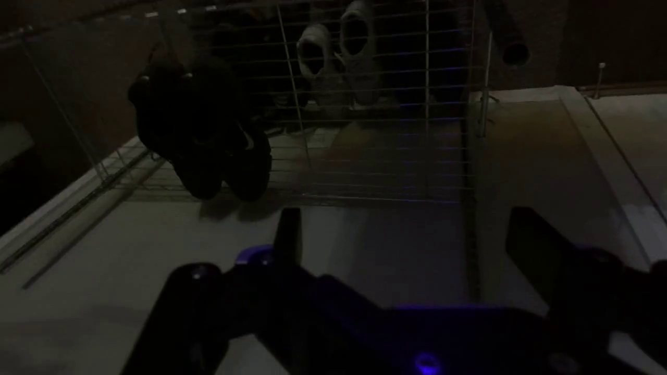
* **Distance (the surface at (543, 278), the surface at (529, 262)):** 9 millimeters
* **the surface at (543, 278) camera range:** 136 millimeters
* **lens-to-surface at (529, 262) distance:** 144 millimeters
